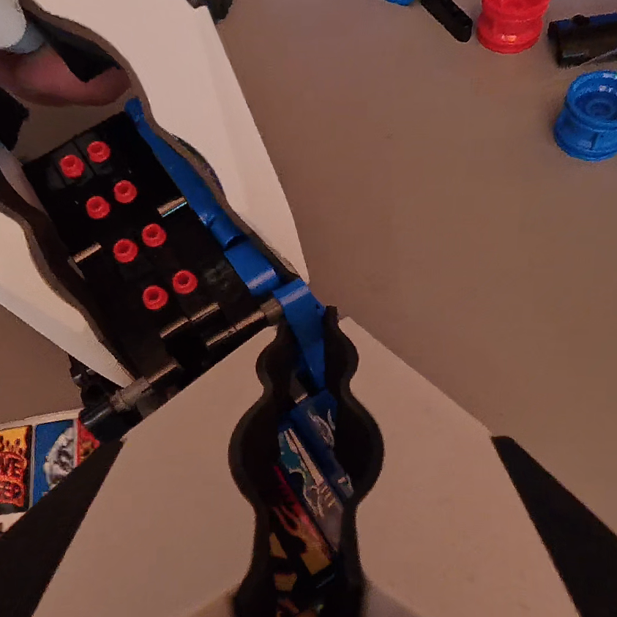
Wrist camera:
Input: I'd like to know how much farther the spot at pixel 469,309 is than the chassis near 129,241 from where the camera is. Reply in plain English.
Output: Something like 0.081 m.
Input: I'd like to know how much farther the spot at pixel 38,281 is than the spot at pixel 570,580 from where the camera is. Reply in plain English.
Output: Something like 0.069 m.
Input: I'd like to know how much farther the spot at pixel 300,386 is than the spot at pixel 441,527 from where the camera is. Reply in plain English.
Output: Something like 0.073 m.
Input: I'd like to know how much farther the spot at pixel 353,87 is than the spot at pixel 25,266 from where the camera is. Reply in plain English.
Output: Something like 0.164 m.
